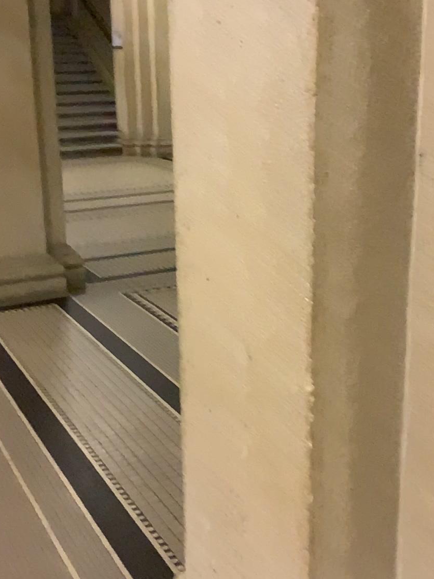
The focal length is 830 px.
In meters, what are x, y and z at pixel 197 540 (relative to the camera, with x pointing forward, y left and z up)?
(1.84, 0.04, -0.55)

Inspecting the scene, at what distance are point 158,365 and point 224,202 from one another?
2874 mm

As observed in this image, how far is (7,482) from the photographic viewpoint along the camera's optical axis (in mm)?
3134

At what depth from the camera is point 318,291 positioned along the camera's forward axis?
4.19 ft

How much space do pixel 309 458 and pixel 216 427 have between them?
337mm

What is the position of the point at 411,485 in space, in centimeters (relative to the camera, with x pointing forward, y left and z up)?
(143, -33, -34)

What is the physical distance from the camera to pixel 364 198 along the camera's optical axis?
126cm

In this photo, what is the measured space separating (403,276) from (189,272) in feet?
1.61

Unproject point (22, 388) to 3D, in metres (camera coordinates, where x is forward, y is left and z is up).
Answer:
(3.98, 0.93, -0.47)

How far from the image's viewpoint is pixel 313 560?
4.64 ft

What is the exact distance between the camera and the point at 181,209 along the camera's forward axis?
66.0 inches

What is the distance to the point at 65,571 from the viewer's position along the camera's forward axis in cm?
261

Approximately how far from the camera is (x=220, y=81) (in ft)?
4.70

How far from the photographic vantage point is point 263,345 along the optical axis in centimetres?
142

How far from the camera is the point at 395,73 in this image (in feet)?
4.05
